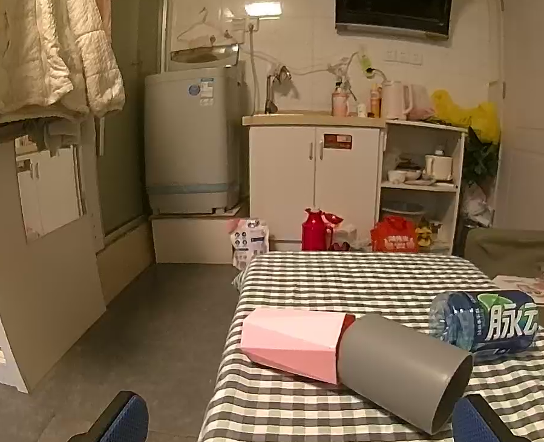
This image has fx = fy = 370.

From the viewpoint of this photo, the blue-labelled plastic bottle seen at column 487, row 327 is 302mm away.
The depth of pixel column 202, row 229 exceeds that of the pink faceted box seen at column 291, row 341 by 1694mm.
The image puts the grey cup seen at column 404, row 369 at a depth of 240mm.
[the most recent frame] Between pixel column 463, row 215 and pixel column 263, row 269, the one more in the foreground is pixel column 263, row 269.
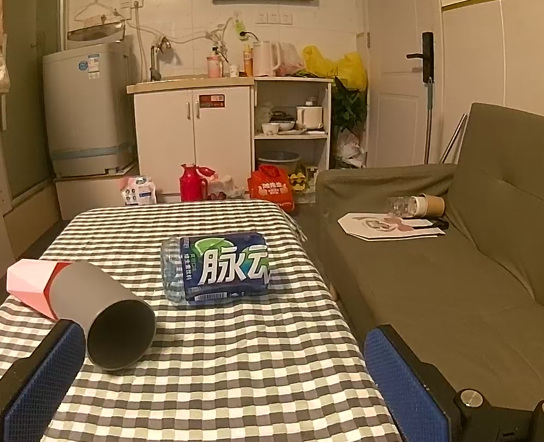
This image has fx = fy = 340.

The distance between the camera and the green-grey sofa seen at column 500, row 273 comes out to 778mm.
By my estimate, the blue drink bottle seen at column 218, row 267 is 326mm from the camera.
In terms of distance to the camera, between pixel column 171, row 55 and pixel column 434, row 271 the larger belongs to pixel column 171, row 55.
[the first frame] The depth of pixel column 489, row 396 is 268mm.
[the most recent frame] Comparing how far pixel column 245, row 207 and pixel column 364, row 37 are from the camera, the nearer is pixel column 245, row 207.
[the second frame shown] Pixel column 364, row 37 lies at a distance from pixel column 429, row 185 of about 1439mm.
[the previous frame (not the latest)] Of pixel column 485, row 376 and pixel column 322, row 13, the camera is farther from pixel column 322, row 13.
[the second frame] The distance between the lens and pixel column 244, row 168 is 1989mm.
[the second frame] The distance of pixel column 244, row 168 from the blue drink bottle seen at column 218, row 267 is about 1705mm.
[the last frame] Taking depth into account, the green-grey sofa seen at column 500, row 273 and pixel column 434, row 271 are 221mm apart.
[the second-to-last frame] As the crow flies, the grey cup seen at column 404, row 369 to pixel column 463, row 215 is 2207mm.
